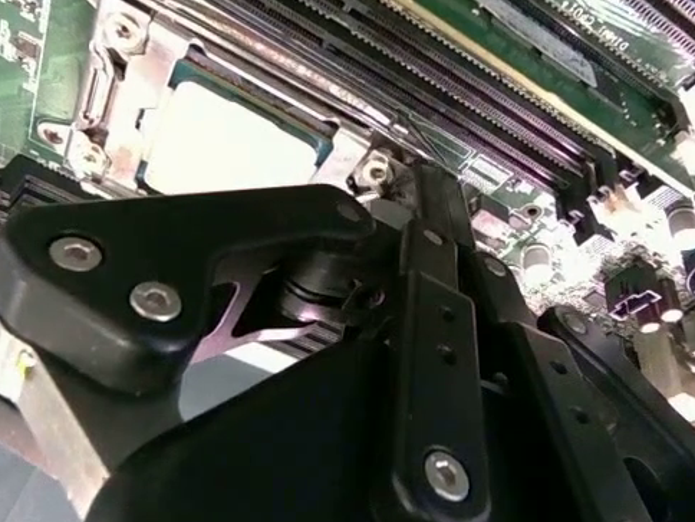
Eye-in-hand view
How far is pixel [376, 433] to pixel [440, 102]?
(a) 26 millimeters
(b) 159 millimeters
(c) 87 millimeters
(d) 48 millimeters
Answer: (c) 87 millimeters
I'm wondering how far pixel [521, 357] is from pixel [338, 150].
(a) 48 millimeters
(b) 77 millimeters
(c) 124 millimeters
Answer: (b) 77 millimeters
depth of pixel [431, 311]
(a) 89 millimeters
(b) 188 millimeters
Answer: (a) 89 millimeters
Give me the depth of pixel [440, 102].
(a) 307 millimeters
(b) 132 millimeters
(c) 202 millimeters
Answer: (b) 132 millimeters
How far away from the viewer does pixel [376, 433] sit?
(a) 71 millimeters
(b) 35 millimeters
Answer: (a) 71 millimeters
Now determine: pixel [338, 150] or pixel [552, 426], which is farther from the camera?
(a) pixel [338, 150]
(b) pixel [552, 426]
Answer: (a) pixel [338, 150]
